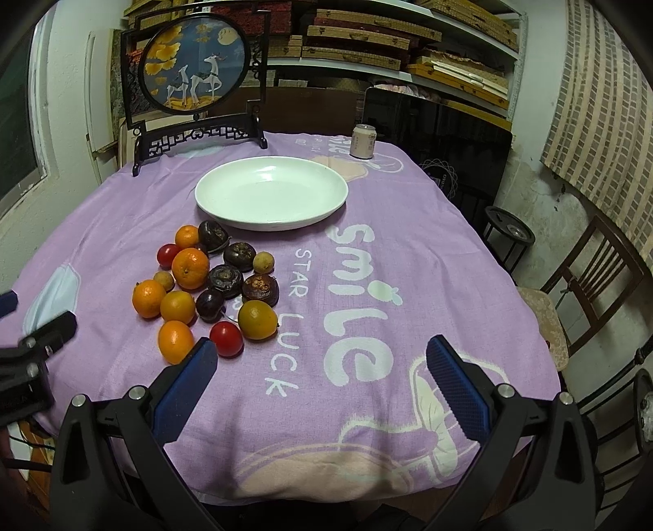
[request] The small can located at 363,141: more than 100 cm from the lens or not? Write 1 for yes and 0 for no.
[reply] 0
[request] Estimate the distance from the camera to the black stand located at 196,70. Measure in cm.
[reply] 44.0 cm
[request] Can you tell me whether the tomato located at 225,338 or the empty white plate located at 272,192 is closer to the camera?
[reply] The tomato
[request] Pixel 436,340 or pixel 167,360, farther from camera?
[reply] Pixel 167,360
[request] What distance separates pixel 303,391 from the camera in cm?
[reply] 19.1 cm
